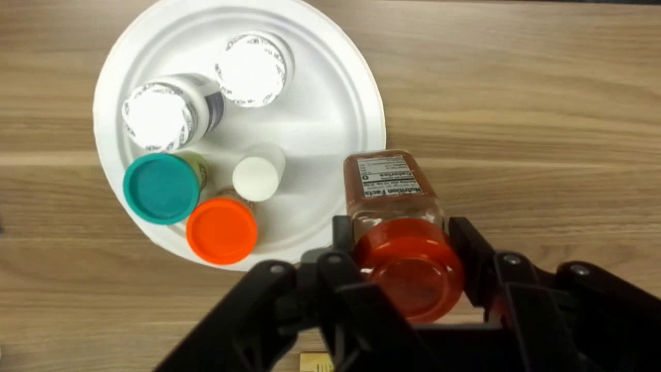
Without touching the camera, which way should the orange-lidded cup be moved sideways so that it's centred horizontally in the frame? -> Right
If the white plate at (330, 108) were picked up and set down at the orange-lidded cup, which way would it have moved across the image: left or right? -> Left
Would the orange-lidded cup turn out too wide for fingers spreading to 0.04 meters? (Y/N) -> Y
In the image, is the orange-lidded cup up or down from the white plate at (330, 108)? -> Down
